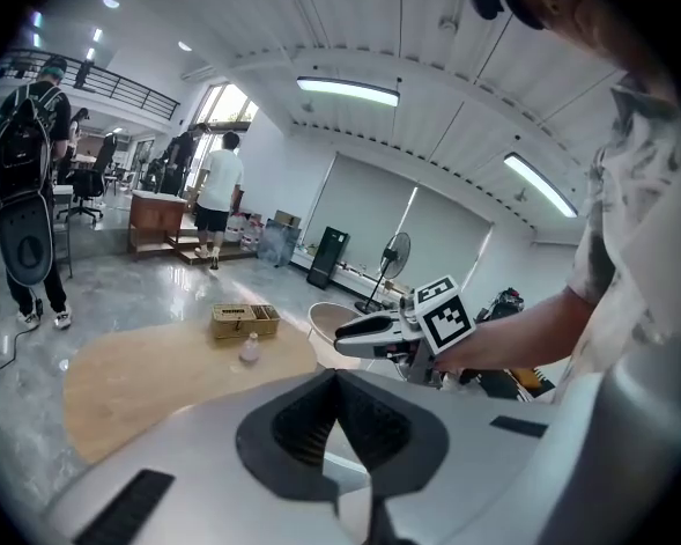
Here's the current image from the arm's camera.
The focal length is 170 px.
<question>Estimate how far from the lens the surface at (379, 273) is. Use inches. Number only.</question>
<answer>138.1</answer>
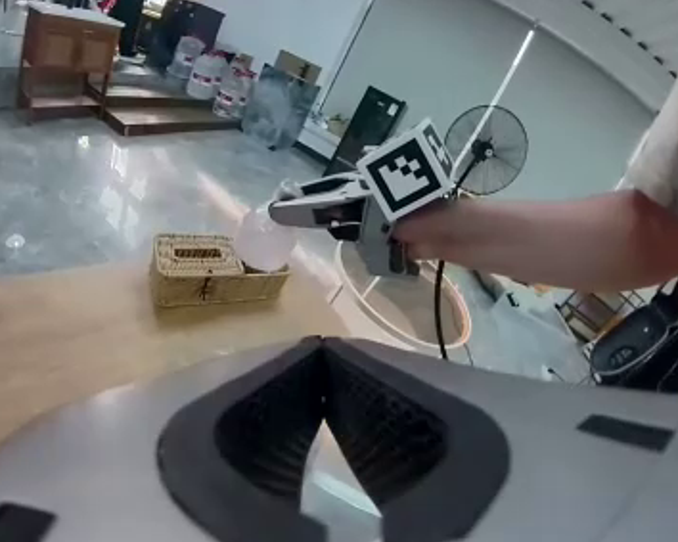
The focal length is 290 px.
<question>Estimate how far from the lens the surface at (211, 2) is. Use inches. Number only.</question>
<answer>102.4</answer>
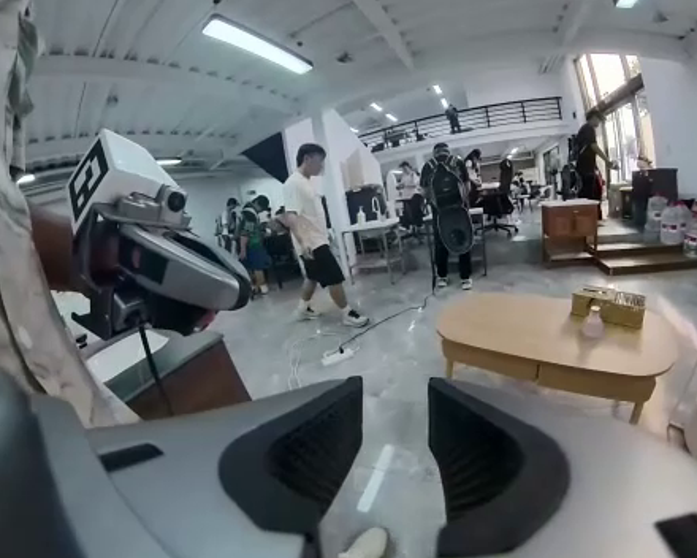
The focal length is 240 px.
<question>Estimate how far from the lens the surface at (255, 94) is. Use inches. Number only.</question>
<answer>111.1</answer>
